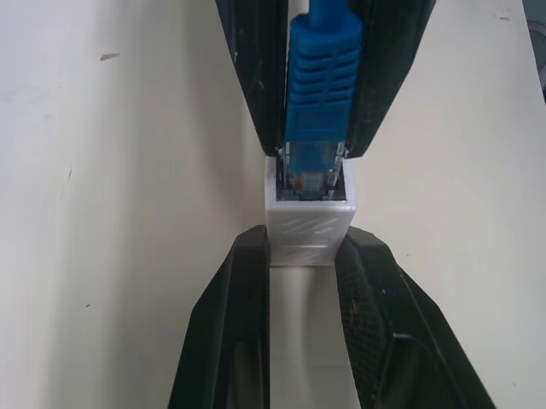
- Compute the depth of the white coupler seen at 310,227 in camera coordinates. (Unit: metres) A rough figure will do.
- 0.08 metres
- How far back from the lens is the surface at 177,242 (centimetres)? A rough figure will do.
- 10 centimetres
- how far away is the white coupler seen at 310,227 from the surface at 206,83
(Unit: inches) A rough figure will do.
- 3 inches
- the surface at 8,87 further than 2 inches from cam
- Yes
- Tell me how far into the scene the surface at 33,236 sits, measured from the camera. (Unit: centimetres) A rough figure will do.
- 10 centimetres
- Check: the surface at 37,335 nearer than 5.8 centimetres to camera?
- No
